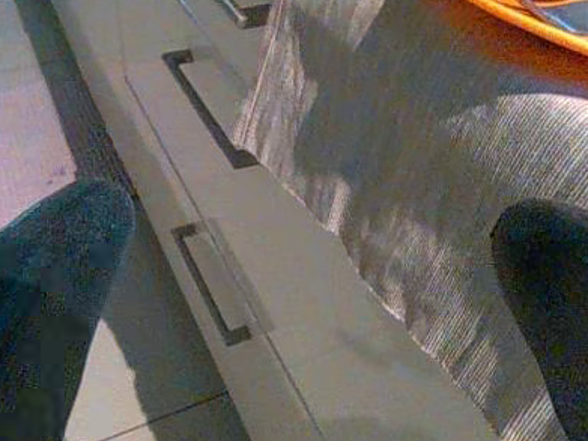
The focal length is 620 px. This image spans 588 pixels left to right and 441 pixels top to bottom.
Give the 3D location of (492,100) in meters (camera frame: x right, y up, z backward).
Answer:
(0.073, 0.044, -0.226)

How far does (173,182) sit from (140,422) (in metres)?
0.342

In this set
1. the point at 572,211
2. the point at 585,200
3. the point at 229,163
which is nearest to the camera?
the point at 572,211

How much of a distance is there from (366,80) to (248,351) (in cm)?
44.0

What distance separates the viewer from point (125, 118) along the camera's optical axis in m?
0.932

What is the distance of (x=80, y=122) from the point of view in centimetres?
123.2

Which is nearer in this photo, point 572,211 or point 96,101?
point 572,211

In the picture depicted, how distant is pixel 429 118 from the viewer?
0.254 metres

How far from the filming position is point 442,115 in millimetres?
247

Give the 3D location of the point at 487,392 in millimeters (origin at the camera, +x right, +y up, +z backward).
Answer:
(77, -68, -253)

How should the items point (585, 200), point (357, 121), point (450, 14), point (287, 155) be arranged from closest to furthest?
point (585, 200), point (450, 14), point (357, 121), point (287, 155)

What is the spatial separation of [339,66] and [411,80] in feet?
0.180

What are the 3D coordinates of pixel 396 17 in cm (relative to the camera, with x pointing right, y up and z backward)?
(4.5, 9.0, -26.8)

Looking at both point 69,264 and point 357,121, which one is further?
point 357,121

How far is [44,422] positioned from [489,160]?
0.634 ft

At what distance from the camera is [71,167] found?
114.5cm

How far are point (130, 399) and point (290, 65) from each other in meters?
0.669

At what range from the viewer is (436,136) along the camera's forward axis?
25.1 cm

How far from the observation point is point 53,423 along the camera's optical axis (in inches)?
2.95

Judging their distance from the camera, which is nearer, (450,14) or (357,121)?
(450,14)

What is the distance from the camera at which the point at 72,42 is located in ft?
4.010

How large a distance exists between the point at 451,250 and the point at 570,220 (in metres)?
0.166

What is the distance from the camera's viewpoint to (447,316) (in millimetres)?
265
